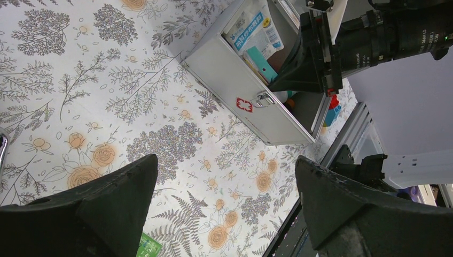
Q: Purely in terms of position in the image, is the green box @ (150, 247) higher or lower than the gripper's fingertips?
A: Lower
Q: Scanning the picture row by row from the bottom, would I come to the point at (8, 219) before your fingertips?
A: Yes
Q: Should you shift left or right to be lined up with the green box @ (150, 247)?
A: Left
